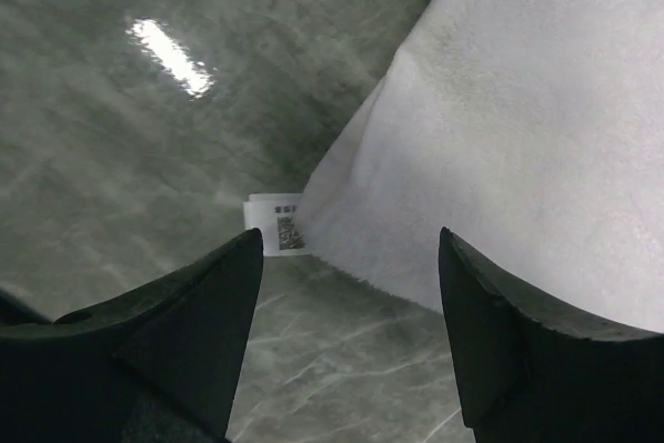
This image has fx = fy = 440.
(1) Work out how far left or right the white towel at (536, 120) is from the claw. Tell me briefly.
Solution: Close to 7.6 cm right.
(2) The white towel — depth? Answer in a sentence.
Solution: It's roughly 17.9 cm from the lens.
